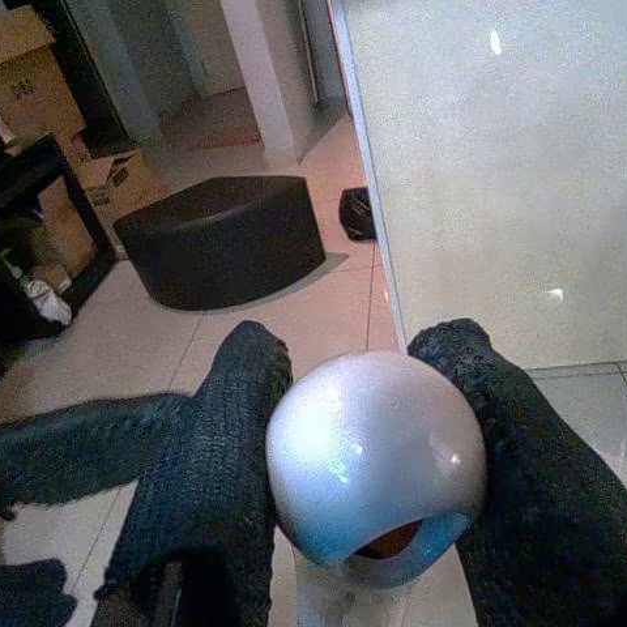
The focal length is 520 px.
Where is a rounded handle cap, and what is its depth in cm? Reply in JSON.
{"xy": [375, 457], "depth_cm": 6.2}
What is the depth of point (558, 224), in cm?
90.5
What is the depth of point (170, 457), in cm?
6.2
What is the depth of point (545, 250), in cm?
93.8
